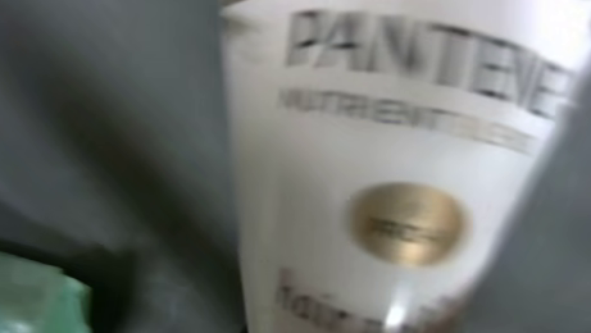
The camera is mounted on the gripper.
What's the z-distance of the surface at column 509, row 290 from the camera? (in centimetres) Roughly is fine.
It's 10 centimetres away.
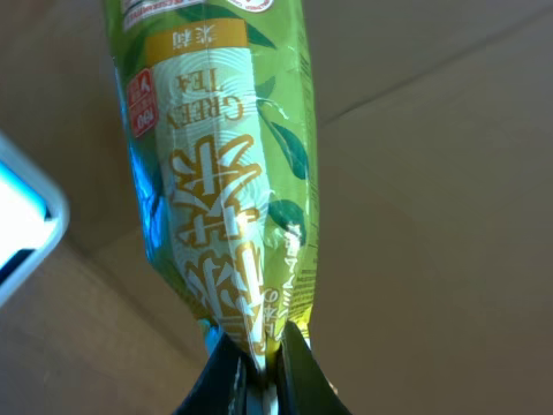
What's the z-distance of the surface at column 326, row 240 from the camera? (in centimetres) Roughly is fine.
It's 29 centimetres away.
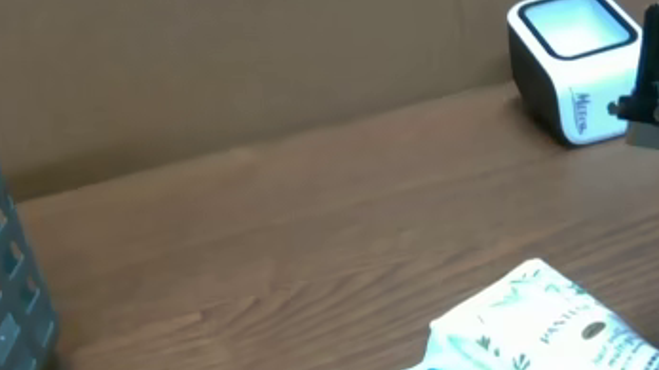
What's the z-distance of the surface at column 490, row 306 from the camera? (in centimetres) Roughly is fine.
It's 32 centimetres away.
